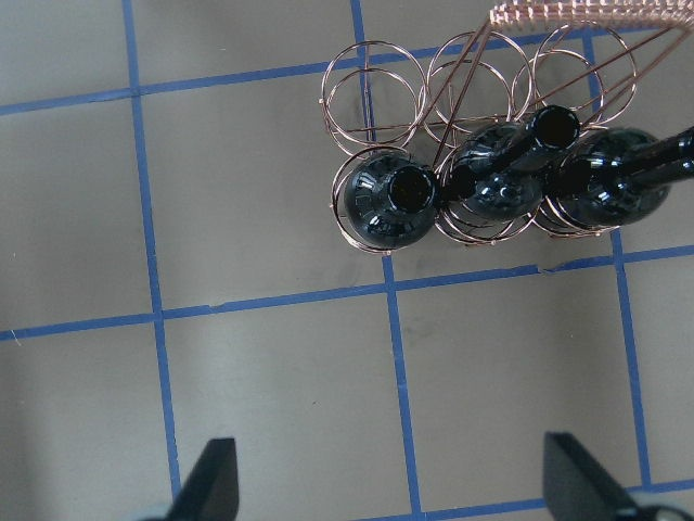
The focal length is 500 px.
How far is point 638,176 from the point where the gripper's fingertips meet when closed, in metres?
0.27

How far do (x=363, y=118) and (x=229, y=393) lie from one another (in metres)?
0.32

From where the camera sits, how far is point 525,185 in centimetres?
34.4

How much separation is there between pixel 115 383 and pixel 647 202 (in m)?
0.51

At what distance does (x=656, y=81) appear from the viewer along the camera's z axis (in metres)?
0.52

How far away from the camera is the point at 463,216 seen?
394 millimetres

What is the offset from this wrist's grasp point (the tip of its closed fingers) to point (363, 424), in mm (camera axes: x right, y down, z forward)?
(3, 112, 360)

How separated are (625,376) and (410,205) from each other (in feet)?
1.25

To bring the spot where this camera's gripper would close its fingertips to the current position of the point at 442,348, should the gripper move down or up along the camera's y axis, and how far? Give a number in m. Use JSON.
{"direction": "down", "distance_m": 0.033}

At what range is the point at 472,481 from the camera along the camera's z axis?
1.697 ft

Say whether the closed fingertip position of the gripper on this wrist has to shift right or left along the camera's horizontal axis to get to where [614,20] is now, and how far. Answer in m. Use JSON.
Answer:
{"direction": "right", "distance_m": 0.096}

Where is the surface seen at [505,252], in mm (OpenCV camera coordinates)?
(162, -9, 522)

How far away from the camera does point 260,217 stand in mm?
526

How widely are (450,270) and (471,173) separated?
0.18m

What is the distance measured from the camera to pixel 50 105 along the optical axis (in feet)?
1.75

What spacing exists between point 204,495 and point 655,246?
0.54m

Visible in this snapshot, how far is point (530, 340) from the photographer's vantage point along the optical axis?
0.52 metres

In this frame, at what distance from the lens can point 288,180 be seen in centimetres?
52.7

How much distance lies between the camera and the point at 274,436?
1.711 ft

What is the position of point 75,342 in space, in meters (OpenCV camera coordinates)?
(-0.286, 0.086, 0.527)

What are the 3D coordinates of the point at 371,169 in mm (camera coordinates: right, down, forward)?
(16, -64, 357)

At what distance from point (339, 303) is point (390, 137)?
0.18 m
